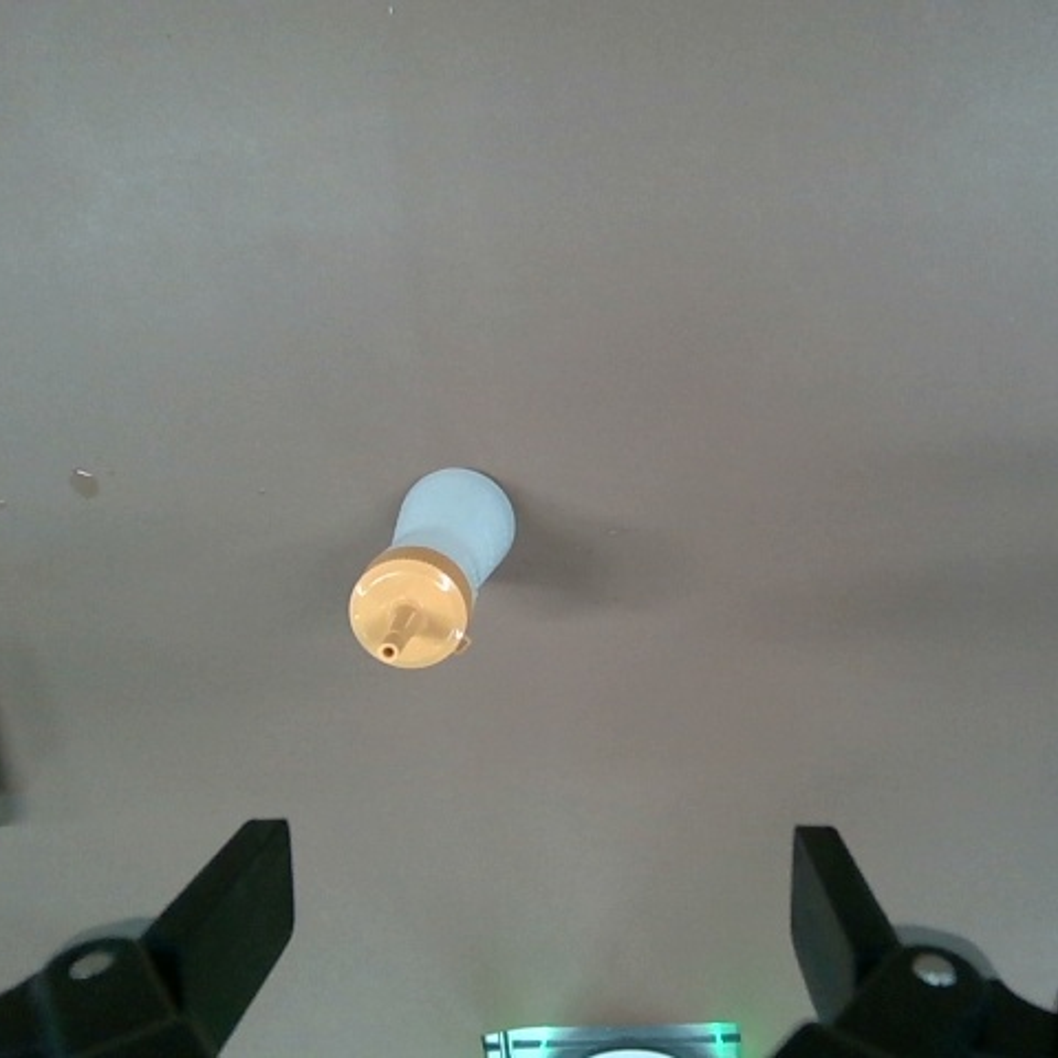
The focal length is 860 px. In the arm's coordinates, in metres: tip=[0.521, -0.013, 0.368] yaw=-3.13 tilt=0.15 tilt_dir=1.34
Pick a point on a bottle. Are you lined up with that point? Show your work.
Bottle: at (439, 576)
Spot straight below the gripper: (602, 476)
Gap right in the picture ≈ -0.066 m
Gap up in the picture ≈ -0.013 m
Picture right, in the arm's axes = (cos(yaw), sin(yaw)) = (cos(-3.13), sin(-3.13)) = (-1.000, -0.012)
Picture up, in the arm's axes = (-sin(yaw), cos(yaw)) = (0.012, -1.000)
Move = gap right · picture right + gap up · picture up = -0.066 · (-1.000, -0.012) + (-0.013) · (0.012, -1.000) = (0.066, 0.014) m
New position = tip + move = (0.521, -0.013) + (0.066, 0.014) = (0.587, 0.001) m
Distance to move = √(0.066² + 0.014²) = 0.067 m
Lined up (within 0.02 m)? 0.067 ≥ 0.02, so no
